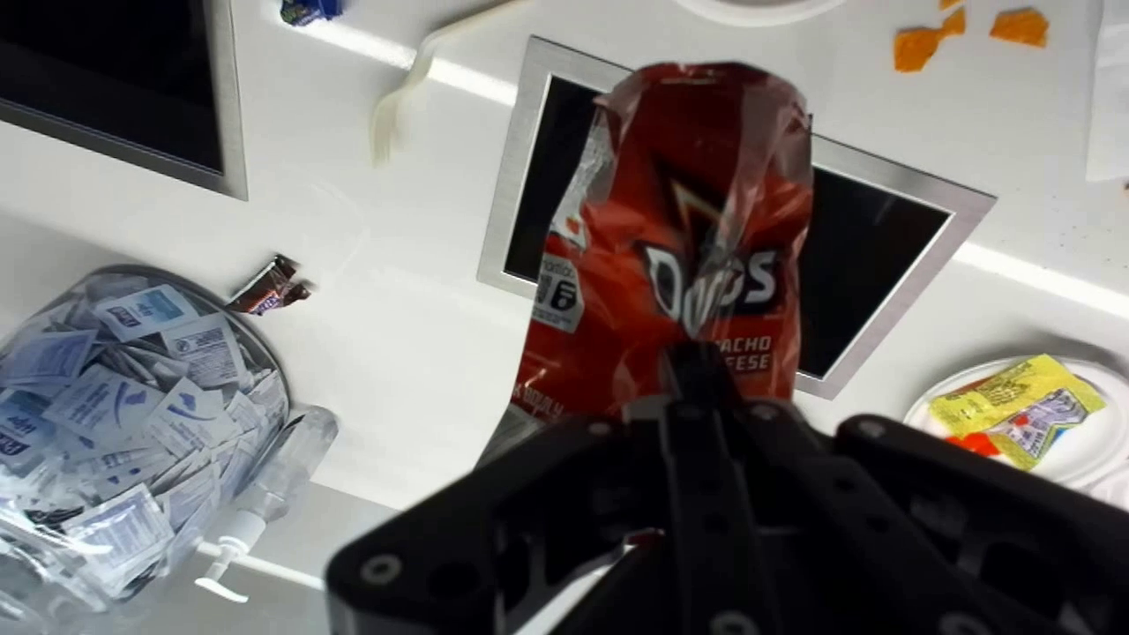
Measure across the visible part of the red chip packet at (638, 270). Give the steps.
True span ≈ 7.3 cm
Edge pixels: (546, 243), (798, 317)
Span in the image = √((798 − 546)² + (317 − 243)²) = 263 px
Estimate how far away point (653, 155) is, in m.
0.158
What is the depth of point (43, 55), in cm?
44.7
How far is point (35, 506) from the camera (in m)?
0.436
